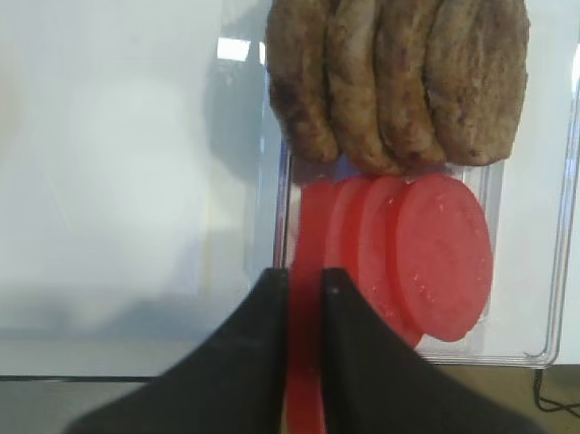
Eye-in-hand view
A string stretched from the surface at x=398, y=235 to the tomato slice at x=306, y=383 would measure 11.0 centimeters.
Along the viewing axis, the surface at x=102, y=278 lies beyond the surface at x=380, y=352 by 16.3 centimeters.
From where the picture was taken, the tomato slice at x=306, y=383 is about 11.8 centimeters away.
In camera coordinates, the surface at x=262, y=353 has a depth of 7.9 centimeters.
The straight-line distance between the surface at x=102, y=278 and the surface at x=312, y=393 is 15.7 centimeters.
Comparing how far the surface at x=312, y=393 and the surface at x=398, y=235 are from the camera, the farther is the surface at x=398, y=235.
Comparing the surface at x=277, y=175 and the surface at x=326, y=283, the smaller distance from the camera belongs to the surface at x=326, y=283.
